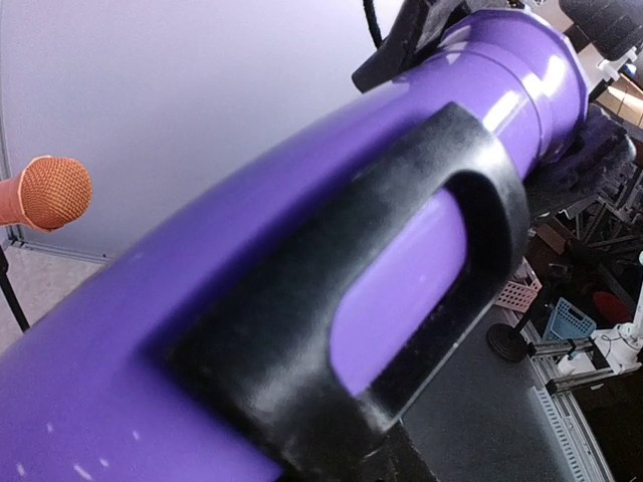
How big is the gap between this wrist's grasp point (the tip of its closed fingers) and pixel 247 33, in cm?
58.3

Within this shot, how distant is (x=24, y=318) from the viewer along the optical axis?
0.29 m

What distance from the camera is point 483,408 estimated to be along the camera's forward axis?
1.861ft

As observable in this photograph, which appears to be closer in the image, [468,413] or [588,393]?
[468,413]

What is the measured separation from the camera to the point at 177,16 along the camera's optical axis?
0.47 m

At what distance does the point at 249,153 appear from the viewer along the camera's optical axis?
0.63 m

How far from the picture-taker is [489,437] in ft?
1.69

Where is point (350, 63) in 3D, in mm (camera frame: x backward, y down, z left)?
(-556, -305, -47)

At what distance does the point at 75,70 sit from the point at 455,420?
92.4 cm

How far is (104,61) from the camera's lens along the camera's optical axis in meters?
0.49

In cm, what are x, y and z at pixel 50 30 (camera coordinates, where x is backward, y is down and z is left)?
(-42.8, -38.3, 49.4)

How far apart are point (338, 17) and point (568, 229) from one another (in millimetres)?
3071

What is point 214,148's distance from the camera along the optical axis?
617 mm

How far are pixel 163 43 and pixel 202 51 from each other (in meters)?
0.07

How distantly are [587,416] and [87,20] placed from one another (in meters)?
1.28

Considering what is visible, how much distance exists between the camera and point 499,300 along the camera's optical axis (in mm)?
835

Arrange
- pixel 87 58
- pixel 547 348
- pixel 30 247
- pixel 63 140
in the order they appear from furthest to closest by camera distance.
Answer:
pixel 547 348
pixel 30 247
pixel 63 140
pixel 87 58

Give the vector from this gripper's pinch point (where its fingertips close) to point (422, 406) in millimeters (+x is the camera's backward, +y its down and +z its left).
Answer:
(-458, 232, -171)

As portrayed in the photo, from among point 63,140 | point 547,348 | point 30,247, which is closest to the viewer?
point 63,140

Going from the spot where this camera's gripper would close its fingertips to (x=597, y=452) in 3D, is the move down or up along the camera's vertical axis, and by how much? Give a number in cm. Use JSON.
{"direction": "down", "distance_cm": 39.2}

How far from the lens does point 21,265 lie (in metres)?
0.55

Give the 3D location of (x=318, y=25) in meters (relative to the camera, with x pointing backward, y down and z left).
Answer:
(-0.512, -0.356, 0.006)

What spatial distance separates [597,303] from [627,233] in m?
1.82

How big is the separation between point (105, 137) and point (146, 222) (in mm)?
201

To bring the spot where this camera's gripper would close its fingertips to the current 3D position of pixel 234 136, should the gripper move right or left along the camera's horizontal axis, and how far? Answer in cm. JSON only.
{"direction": "left", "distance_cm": 16.0}

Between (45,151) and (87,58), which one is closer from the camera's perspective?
(87,58)

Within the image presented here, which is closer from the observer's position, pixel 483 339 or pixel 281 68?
pixel 281 68
